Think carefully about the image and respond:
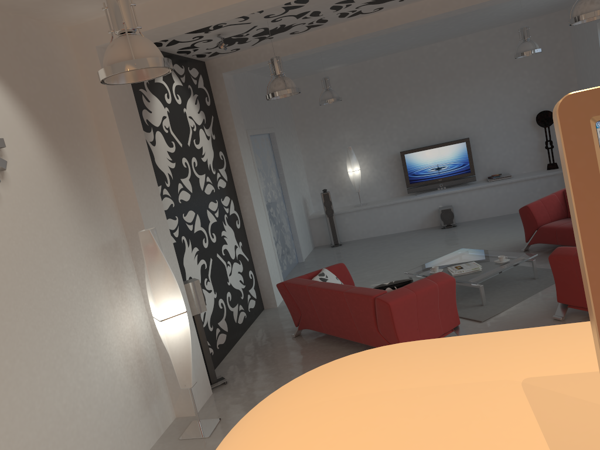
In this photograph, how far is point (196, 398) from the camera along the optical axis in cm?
479

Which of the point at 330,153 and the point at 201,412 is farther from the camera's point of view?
the point at 330,153

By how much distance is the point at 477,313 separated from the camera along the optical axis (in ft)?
18.3

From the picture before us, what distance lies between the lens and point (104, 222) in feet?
14.0

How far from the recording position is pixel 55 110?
12.9ft

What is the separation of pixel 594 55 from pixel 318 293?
22.1ft

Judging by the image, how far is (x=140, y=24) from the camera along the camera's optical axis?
4094 millimetres

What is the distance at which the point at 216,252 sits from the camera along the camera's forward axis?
622 centimetres

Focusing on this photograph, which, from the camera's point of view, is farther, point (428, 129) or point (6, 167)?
point (428, 129)

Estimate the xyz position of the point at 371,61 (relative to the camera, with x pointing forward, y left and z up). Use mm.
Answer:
(10540, -1444, 3310)

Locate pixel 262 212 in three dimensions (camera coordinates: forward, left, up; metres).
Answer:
(7.48, 0.54, 0.17)

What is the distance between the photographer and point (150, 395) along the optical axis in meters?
4.46

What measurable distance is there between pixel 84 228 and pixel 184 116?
2415mm

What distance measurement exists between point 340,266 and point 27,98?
3.77 meters

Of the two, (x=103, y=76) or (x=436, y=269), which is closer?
(x=103, y=76)

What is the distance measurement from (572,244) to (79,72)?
236 inches

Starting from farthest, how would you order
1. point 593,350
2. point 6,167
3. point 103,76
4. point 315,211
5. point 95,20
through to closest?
1. point 315,211
2. point 95,20
3. point 6,167
4. point 103,76
5. point 593,350

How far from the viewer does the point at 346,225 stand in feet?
35.2

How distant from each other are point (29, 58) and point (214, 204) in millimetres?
2972

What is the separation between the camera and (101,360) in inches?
155

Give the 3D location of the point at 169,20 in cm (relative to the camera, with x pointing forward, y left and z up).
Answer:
(403, 102, 159)

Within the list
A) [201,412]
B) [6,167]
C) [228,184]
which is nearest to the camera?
[6,167]

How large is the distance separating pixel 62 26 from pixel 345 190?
7641mm
